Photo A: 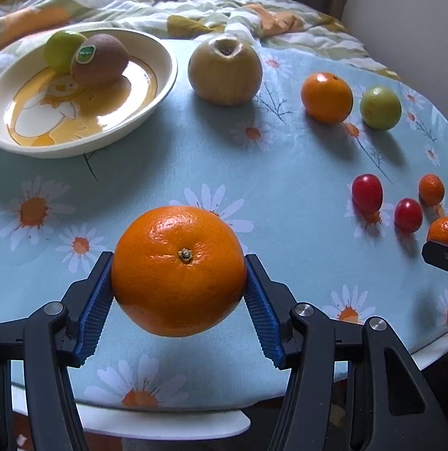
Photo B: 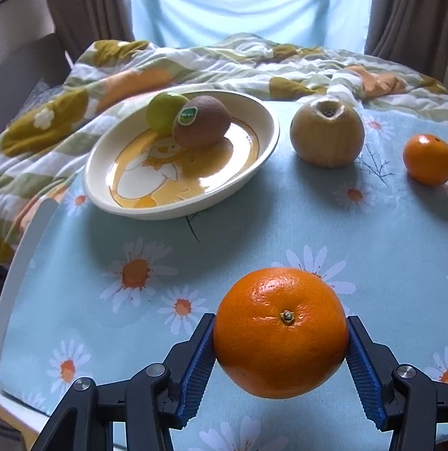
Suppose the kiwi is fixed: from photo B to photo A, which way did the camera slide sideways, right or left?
right

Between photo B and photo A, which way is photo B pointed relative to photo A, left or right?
left

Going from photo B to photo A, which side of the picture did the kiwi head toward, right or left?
left

